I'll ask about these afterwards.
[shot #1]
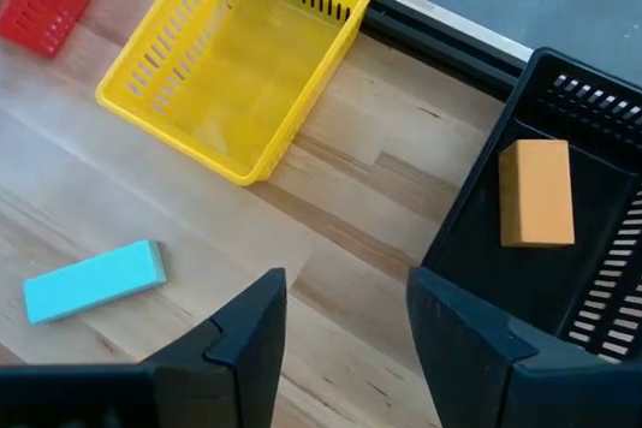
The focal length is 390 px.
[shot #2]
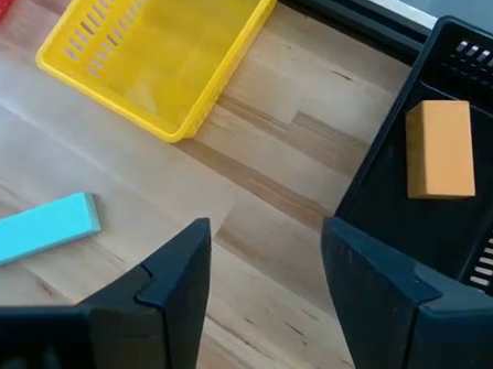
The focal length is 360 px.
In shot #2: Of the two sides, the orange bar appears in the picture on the right.
